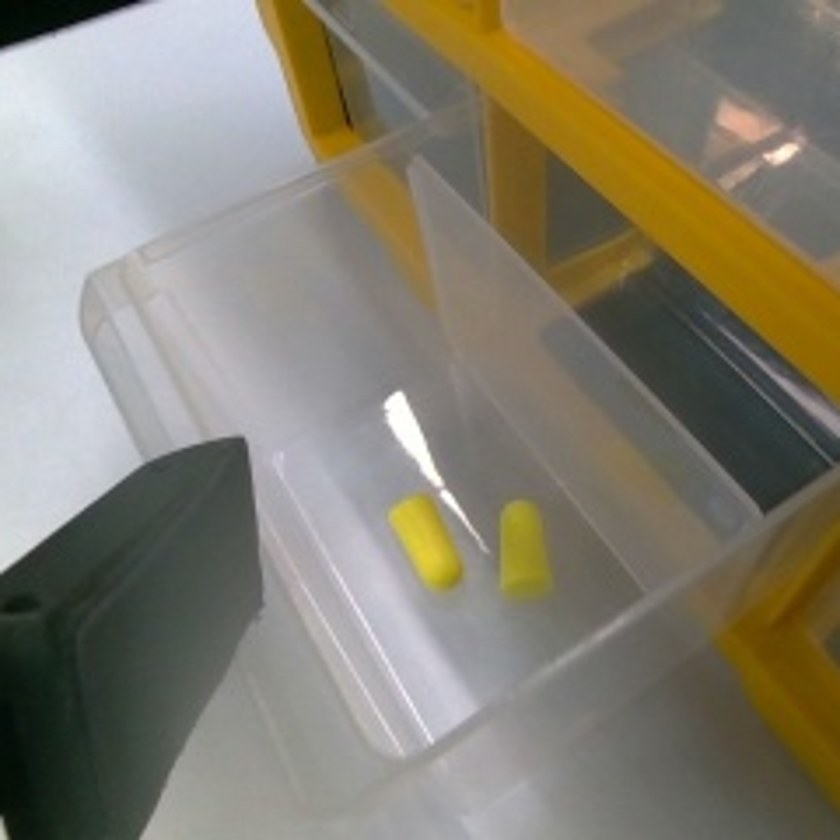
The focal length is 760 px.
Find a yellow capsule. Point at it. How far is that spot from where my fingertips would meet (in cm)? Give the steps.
Where the fingertips would meet: pixel (591, 463), depth ≈ 11.2 cm
Yellow capsule: pixel (414, 519), depth ≈ 19.3 cm
Forward = object depth − fingertip depth = 19.3 − 11.2 = 8.1 cm
Right of the fingertips ≈ -3.8 cm
Down from the fingertips ≈ 1.9 cm
Total distance = √(forward² + right² + down²) = √(8.1² + (-3.8)² + 1.9²) = 9.1 cm
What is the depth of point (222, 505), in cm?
8.2
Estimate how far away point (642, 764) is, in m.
0.19
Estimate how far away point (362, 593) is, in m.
0.22
